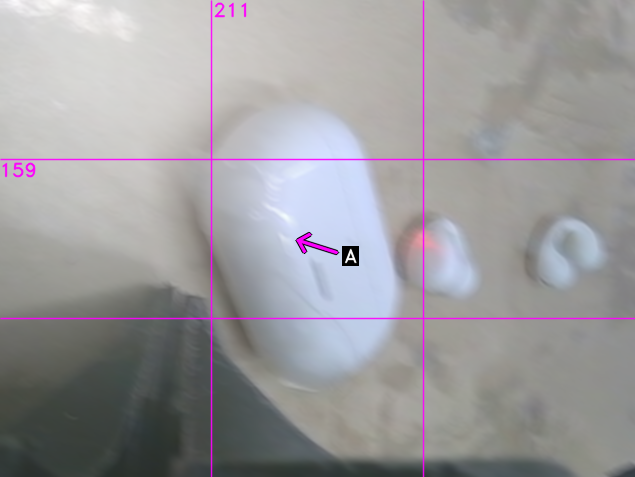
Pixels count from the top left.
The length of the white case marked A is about 62 millimetres.
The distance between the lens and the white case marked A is 140 millimetres.
